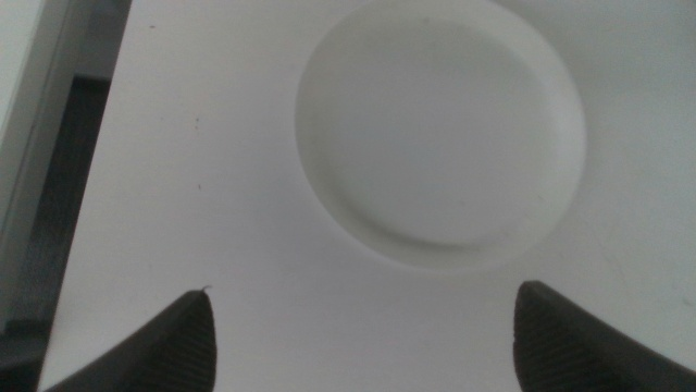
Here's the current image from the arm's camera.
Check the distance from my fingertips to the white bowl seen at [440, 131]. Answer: Measured at the fingertips, my distance to the white bowl seen at [440, 131] is 0.233 m.
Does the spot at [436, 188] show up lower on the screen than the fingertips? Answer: No.
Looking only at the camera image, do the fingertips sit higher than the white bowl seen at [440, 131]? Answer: No.
